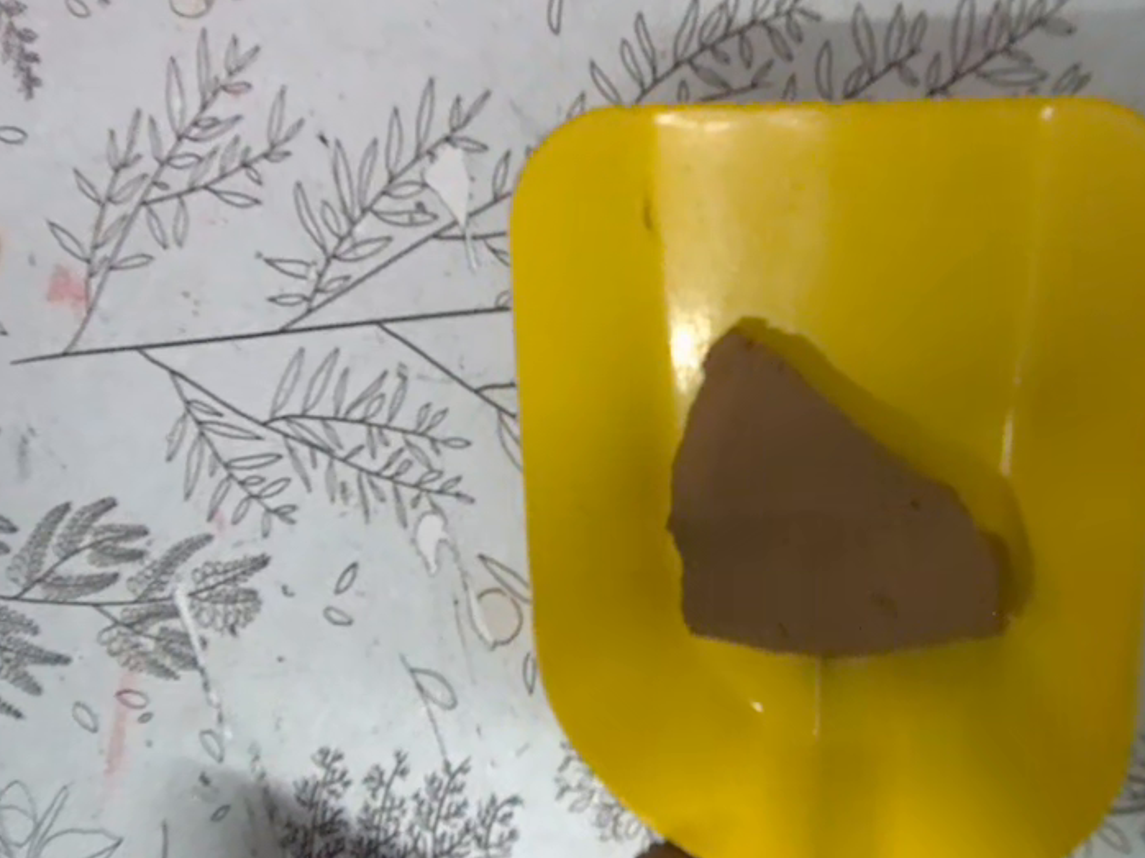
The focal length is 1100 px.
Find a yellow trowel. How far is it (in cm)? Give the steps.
Position in the image: (857, 238)
Edges: (578, 749), (1131, 737)
Apparent span = sqrt((1131 - 578)^2 + (749 - 737)^2) = 553 px
Real span: about 6.4 cm
Distance from the camera = focal length * real span / apparent span = 1100 * 6.4 / 553 = 12.7 cm
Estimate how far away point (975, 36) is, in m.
0.13
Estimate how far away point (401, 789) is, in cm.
16.0
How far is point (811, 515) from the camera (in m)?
0.12
